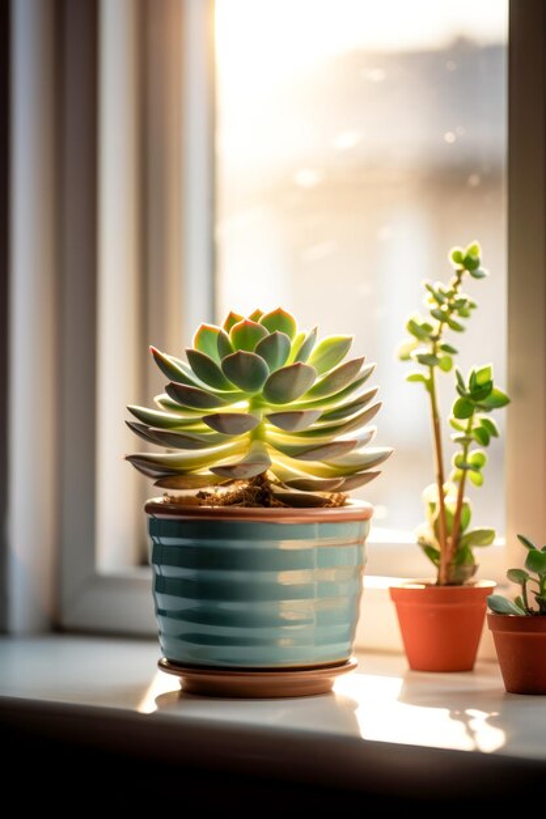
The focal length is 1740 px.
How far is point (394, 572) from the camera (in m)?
1.118
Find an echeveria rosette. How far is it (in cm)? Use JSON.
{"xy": [263, 412], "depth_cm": 95.9}
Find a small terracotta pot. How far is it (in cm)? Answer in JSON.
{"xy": [440, 623], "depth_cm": 100.9}
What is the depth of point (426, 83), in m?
1.147
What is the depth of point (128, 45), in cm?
121.7
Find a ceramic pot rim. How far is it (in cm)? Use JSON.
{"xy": [262, 513], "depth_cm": 93.8}
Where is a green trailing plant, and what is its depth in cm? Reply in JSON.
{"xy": [464, 420], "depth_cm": 102.7}
